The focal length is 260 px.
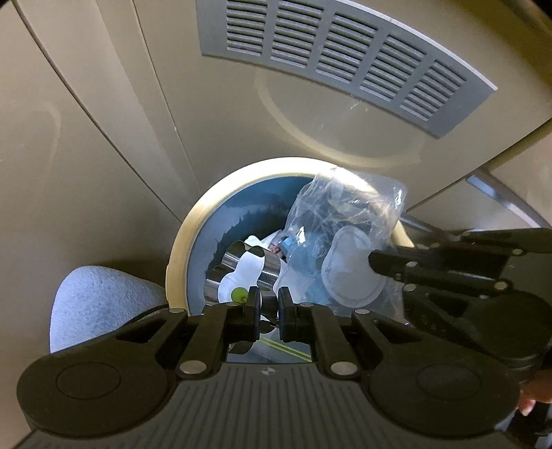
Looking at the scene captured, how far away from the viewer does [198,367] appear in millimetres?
58

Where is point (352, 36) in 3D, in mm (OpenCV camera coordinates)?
(56, -135, 134)

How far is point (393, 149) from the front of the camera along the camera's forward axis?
0.241 meters

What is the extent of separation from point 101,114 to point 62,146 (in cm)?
6.4

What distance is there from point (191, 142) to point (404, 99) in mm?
296

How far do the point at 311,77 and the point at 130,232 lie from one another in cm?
35.2

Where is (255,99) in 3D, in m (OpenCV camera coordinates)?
(-0.017, -0.134, 0.236)

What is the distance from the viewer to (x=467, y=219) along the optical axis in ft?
1.003

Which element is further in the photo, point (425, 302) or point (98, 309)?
point (98, 309)

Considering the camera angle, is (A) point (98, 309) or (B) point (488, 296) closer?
(B) point (488, 296)

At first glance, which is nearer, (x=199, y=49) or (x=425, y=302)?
(x=425, y=302)

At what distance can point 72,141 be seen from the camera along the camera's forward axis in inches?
7.44

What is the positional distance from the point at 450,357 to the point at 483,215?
13.37 inches

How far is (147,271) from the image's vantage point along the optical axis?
483mm

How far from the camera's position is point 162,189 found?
0.460 m

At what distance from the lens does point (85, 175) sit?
0.749 ft

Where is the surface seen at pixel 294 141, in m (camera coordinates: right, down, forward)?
(0.026, -0.106, 0.292)

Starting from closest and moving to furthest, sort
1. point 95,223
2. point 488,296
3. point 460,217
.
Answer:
point 488,296 → point 95,223 → point 460,217

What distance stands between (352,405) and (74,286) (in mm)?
262

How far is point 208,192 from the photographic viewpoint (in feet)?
0.883

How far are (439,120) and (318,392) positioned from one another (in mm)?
227

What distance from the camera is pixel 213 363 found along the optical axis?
0.061 metres

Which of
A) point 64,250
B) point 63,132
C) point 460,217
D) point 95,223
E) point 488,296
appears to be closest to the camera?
point 488,296
